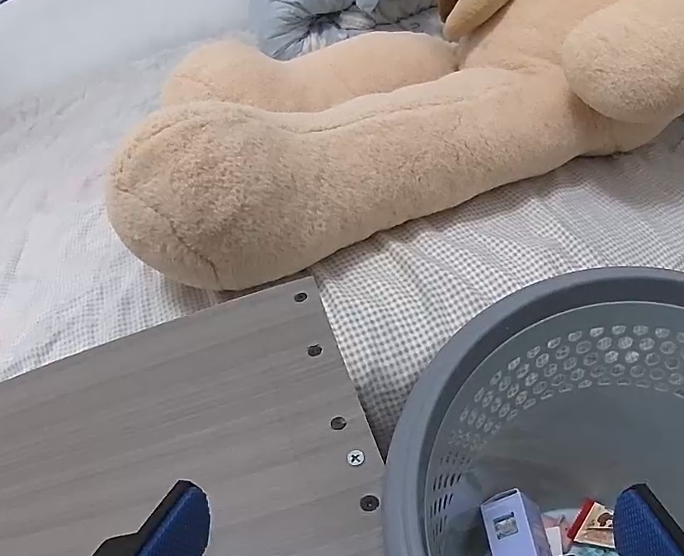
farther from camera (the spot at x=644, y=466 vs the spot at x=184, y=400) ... the spot at x=644, y=466
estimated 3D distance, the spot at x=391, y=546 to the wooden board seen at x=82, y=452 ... 18.7 cm
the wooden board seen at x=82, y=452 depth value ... 25.0 cm
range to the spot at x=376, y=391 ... 41.6 cm
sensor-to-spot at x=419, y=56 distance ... 71.1 cm
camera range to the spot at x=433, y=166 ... 48.2 cm
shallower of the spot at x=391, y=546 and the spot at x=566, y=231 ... the spot at x=391, y=546
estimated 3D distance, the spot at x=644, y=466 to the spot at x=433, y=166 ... 33.3 cm
